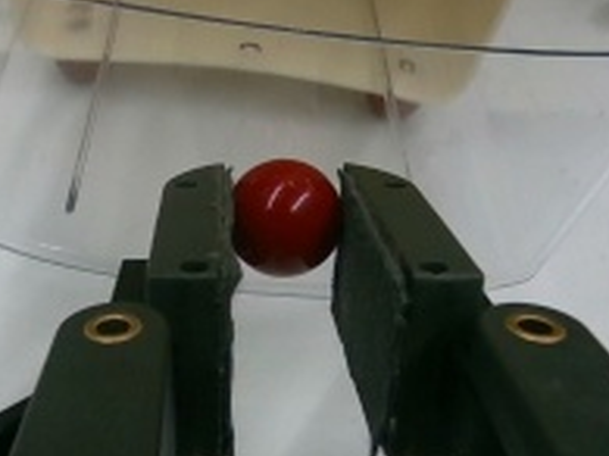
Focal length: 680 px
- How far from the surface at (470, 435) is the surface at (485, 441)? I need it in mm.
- They're about 4 millimetres apart.
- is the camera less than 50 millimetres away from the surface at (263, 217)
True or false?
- False.
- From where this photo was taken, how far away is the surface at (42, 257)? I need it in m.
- Depth: 0.155 metres.
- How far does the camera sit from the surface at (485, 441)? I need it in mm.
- It's about 76 millimetres away.
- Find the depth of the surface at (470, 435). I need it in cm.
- Around 8.0 centimetres.
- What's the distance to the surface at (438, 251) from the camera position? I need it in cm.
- It's roughly 8.6 centimetres from the lens.
